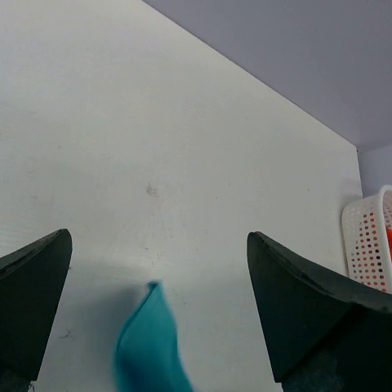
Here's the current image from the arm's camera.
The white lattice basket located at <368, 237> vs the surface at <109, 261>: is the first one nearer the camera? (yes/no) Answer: no
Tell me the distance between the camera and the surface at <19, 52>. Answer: 29.1 centimeters
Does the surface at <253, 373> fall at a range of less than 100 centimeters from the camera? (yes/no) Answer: yes
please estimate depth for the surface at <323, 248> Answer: 61.6 centimeters
